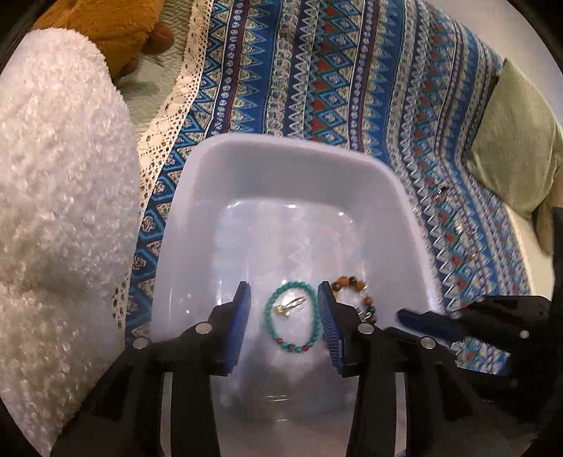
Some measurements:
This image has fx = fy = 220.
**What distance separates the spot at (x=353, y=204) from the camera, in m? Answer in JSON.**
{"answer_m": 0.239}

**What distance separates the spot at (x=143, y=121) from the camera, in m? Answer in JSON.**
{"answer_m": 0.184}

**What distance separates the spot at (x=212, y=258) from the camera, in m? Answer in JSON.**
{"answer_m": 0.189}

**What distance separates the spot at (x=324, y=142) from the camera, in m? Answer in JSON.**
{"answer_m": 0.295}

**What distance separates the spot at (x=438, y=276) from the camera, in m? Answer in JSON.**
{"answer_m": 0.224}

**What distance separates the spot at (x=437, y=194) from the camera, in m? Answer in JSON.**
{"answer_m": 0.290}

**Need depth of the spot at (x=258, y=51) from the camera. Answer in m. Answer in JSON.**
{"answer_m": 0.237}

